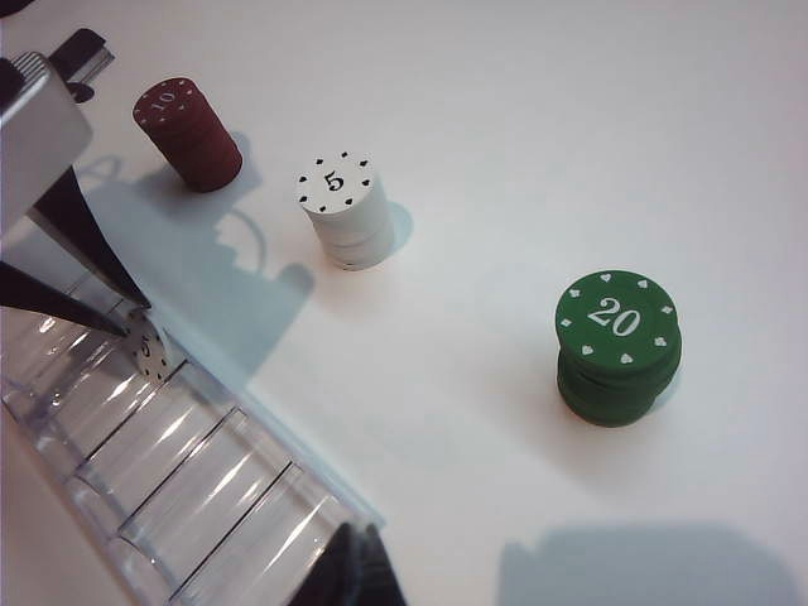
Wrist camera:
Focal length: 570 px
Question: what's the side-to-side gap from the fingers to the box at <190, 481>
Answer: Looks like 93 mm to the left.

Question: The chip at <153, 355>: nearer than 110 mm to the end effector's fingertips? Answer yes or no.
Answer: no

Question: Teleop check — nudging the hand 200 mm forward, would it still be short of the box at <190, 481>? Answer yes or no.
Answer: no

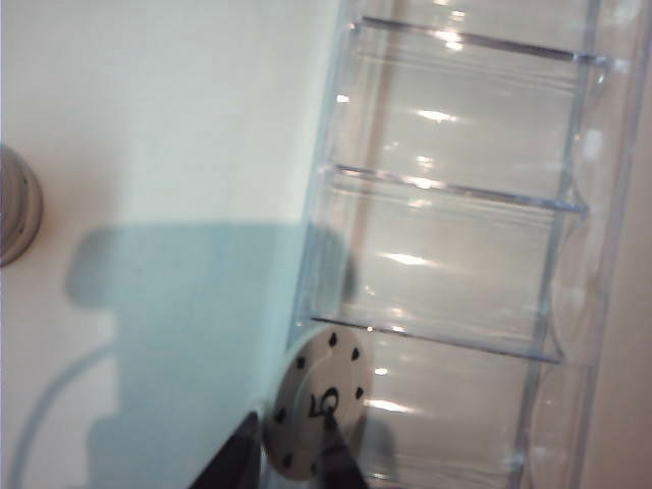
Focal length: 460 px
Question: what's the side-to-side gap from the fingers to the chip at <316, 414>
Answer: Looks like 5 mm to the right.

Question: The box at <457, 255>: nearer than 95 mm to the end effector's fingertips? Answer yes or no.
Answer: yes

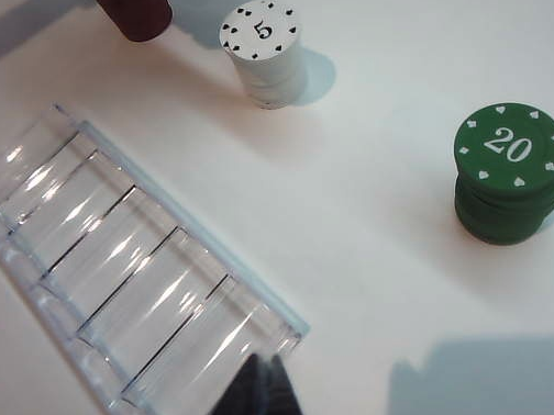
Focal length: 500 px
Question: what's the side-to-side gap from the fingers to the chip at <259, 29>
Answer: Looks like 21 mm to the left.

